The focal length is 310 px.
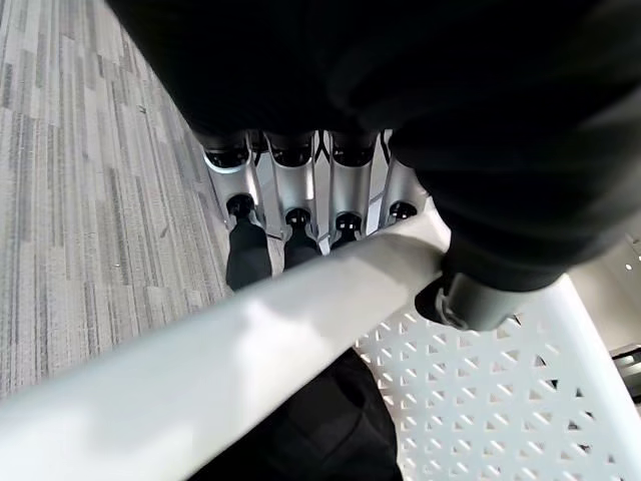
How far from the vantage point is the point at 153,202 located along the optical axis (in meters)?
0.890

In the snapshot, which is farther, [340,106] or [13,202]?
[13,202]

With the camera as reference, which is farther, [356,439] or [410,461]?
[410,461]

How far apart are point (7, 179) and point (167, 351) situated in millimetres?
889

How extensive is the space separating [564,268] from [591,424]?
0.112 meters

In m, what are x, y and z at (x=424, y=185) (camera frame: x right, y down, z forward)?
(0.025, -0.019, 0.080)

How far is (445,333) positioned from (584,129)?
141 millimetres

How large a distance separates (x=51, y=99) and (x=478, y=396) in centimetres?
111.9

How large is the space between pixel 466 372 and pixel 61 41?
4.288 feet

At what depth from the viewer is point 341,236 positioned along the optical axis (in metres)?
0.147

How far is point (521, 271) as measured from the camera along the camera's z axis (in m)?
0.084

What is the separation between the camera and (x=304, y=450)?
0.329 ft

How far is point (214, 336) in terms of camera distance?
63 mm

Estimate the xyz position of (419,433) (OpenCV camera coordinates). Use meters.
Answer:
(0.058, 0.110, 0.199)

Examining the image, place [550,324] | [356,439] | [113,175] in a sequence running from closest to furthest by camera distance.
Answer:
[356,439] < [550,324] < [113,175]

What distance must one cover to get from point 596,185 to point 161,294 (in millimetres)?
872

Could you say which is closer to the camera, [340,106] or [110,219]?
[340,106]

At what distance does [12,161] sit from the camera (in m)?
0.670

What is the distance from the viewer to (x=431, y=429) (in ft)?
0.635

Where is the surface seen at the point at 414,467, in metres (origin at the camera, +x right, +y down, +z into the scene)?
(0.056, 0.136, 0.204)

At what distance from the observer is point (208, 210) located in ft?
3.405

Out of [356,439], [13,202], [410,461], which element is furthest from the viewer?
[13,202]

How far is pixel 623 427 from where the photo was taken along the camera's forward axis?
0.446 ft
